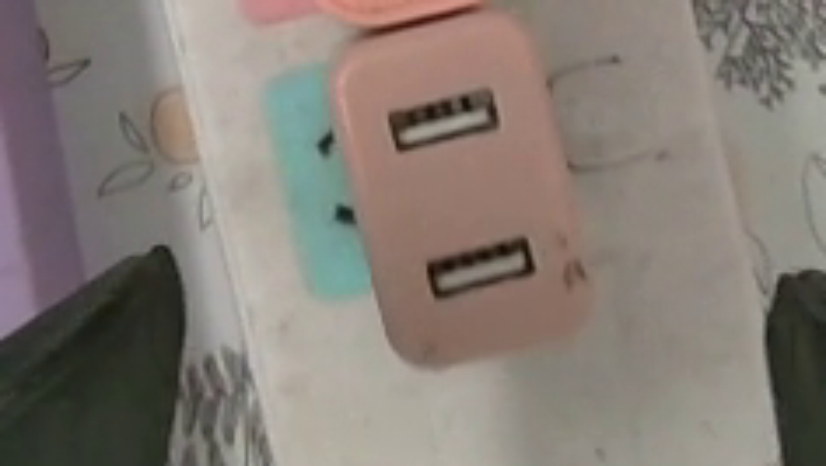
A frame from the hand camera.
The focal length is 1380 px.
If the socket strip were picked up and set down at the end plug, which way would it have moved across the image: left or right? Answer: left
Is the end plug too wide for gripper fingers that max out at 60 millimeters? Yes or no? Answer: No.
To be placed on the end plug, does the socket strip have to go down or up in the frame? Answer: up
